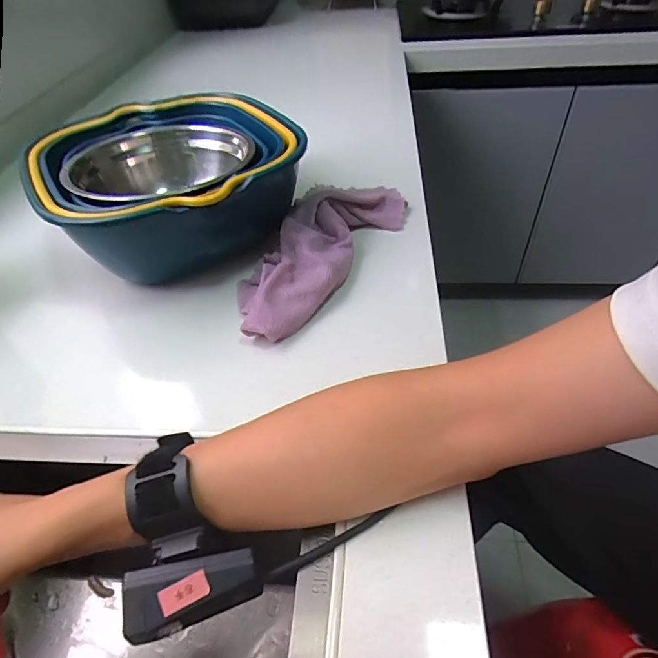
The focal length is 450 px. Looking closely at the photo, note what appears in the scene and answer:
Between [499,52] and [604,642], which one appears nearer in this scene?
[604,642]

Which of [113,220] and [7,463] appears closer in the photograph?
[7,463]

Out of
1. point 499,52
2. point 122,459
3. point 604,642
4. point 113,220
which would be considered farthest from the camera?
point 499,52

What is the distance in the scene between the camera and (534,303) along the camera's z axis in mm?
1517

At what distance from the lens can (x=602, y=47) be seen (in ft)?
3.353

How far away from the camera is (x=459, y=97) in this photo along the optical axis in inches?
43.41

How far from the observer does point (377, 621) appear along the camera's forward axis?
225mm

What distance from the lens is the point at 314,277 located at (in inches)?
15.35

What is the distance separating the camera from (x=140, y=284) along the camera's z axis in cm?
43.0

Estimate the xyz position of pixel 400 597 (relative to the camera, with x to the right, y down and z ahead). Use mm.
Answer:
(38, 142, 232)

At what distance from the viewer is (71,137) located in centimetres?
45.8

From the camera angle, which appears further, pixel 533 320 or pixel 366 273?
pixel 533 320

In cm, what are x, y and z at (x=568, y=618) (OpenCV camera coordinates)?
(25.6, 30.9, 46.4)

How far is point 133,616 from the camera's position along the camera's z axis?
22.0 cm

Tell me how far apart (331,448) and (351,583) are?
0.242 ft

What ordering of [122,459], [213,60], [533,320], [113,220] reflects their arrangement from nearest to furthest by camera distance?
[122,459], [113,220], [213,60], [533,320]

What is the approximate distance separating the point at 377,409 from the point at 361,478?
0.038 m

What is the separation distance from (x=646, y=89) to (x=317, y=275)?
1175 mm

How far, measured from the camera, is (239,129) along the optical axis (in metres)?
0.467

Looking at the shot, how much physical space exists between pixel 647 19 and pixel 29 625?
1711 mm

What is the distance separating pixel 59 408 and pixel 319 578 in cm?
35.7

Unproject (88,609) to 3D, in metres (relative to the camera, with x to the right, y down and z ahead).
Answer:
(-0.231, 0.270, 0.424)

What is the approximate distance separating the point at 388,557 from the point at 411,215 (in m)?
0.361
